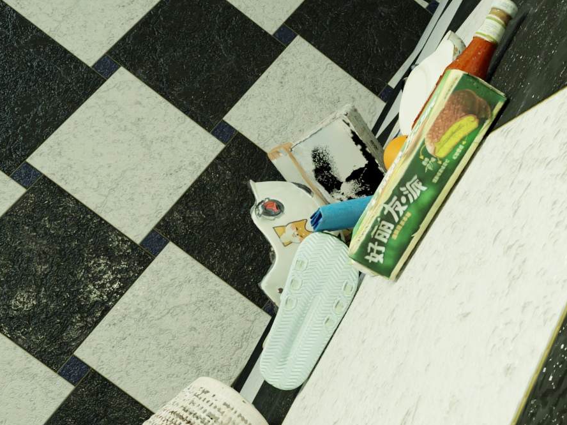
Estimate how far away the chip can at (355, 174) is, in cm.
127.6
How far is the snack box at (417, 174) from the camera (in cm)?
67.8
